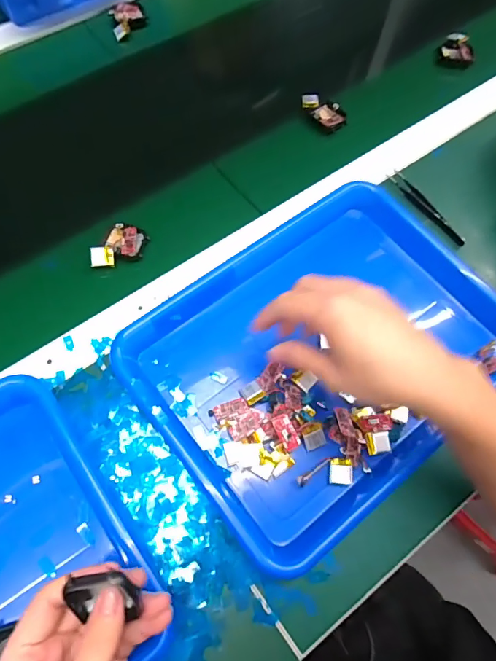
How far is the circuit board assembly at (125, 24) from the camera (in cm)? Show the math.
Edges: (113, 33), (147, 17)
Actual size ≈ 5.0 cm
Apparent size = √((147 − 113)² + (33 − 17)²) = 38 px
Focal length ≈ 420 px
Depth = focal length × actual size / apparent size = 420 × 5.0 / 38 = 55.3 cm
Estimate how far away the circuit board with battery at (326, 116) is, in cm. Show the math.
Edges: (306, 93), (337, 130)
Actual size ≈ 5.9 cm
Apparent size = √((337 − 306)² + (130 − 93)²) = 48 px
Depth = focal length × actual size / apparent size = 420 × 5.9 / 48 = 51.6 cm
